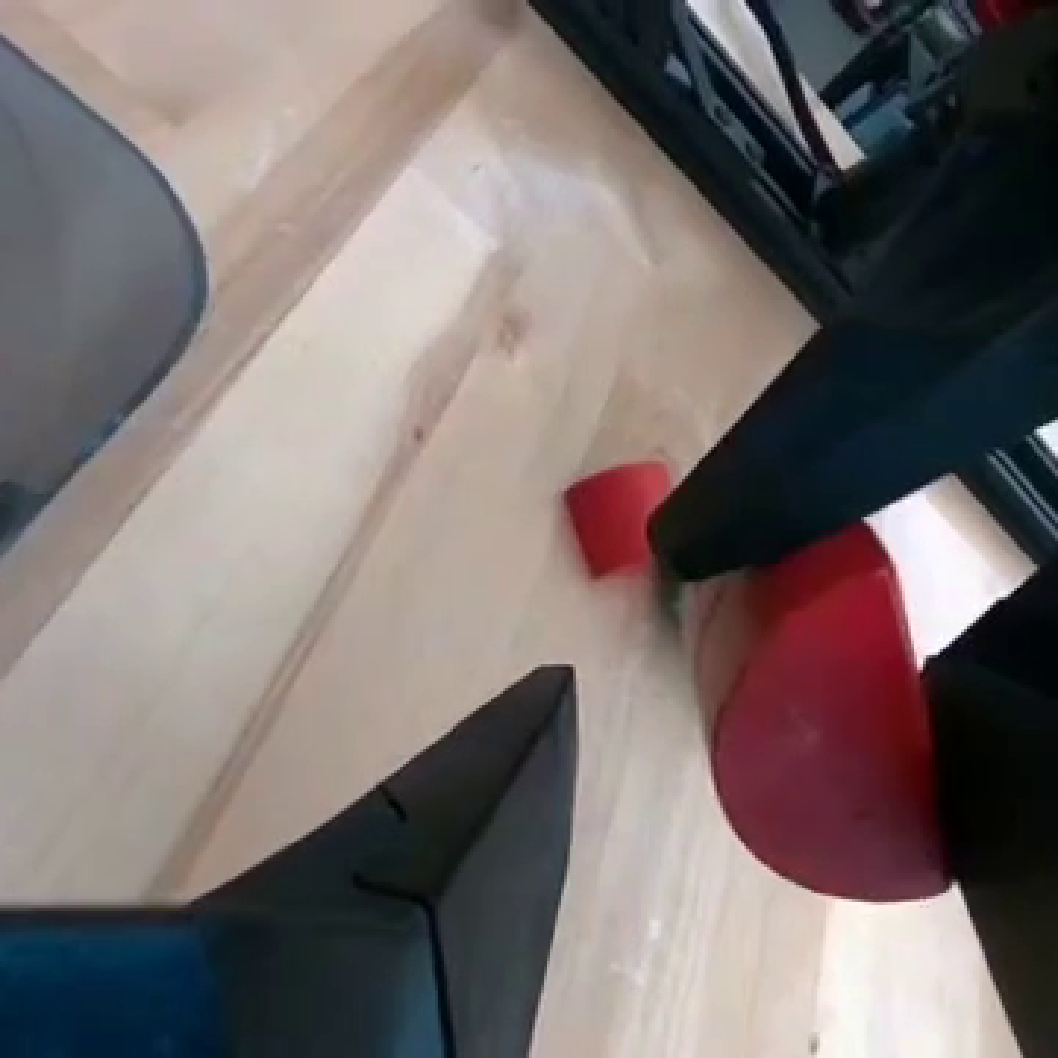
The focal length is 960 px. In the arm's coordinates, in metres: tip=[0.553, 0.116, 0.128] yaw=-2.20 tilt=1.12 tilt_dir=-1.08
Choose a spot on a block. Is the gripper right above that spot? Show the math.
Block: pixel (821, 721)
Spot straight below the gripper: (266, 889)
Offset right in the picture ~ -0.002 m
Offset up in the picture ~ -0.008 m (measured in the arm's xy plane; from this camera angle, the point appears above the landing spot)
Picture right, in the arm's axes = (cos(yaw), sin(yaw)) = (cos(-2.20), sin(-2.20)) = (-0.589, -0.808)
Picture up, in the arm's axes = (-sin(yaw), cos(yaw)) = (0.808, -0.589)
Move = offset right * picture right + offset up * picture up = -0.002 * (-0.589, -0.808) + (-0.008) * (0.808, -0.589) = (-0.005, 0.006) m
New position = tip + move = (0.553, 0.116) + (-0.005, 0.006) = (0.548, 0.122) m
Length of the move = sqrt((-0.005)**2 + 0.006**2) = 0.008 m
Lined up (within 0.02 m)? 0.008 < 0.02, so yes
